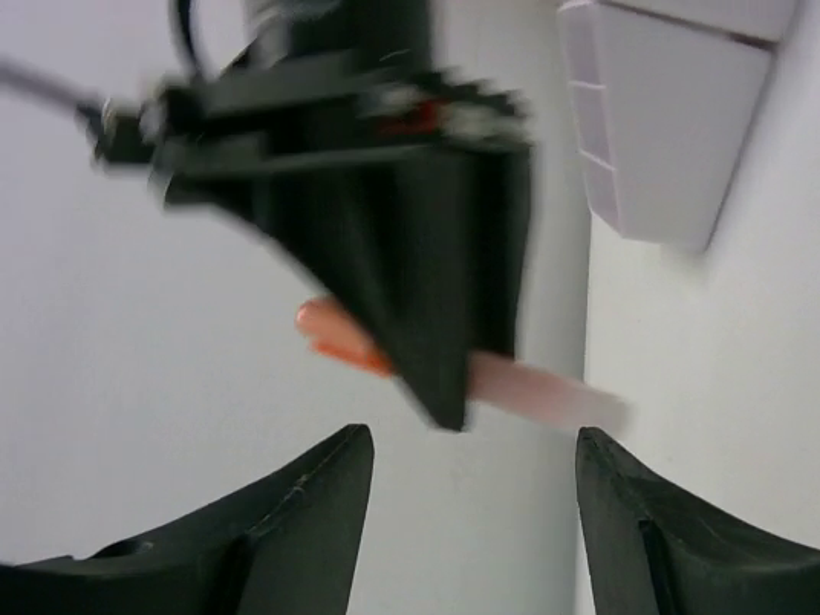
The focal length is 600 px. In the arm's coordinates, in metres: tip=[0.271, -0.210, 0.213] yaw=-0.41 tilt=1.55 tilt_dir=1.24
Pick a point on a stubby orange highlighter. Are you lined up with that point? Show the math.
Stubby orange highlighter: at (556, 401)
Spot straight below the gripper: right of the picture
Offset right in the picture ≈ -0.006 m
Offset up in the picture ≈ 0.018 m
Picture right, in the arm's axes = (cos(yaw), sin(yaw)) = (cos(-0.41), sin(-0.41)) = (0.917, -0.399)
Picture up, in the arm's axes = (-sin(yaw), cos(yaw)) = (0.399, 0.917)
Move = offset right · picture right + offset up · picture up = -0.006 · (0.917, -0.399) + 0.018 · (0.399, 0.917) = (0.002, 0.019) m
Target = tip + move = (0.271, -0.210) + (0.002, 0.019) = (0.273, -0.191) m
Distance to move = √(0.002² + 0.019²) = 0.019 m
Lined up (within 0.02 m)? 0.019 < 0.02, so yes
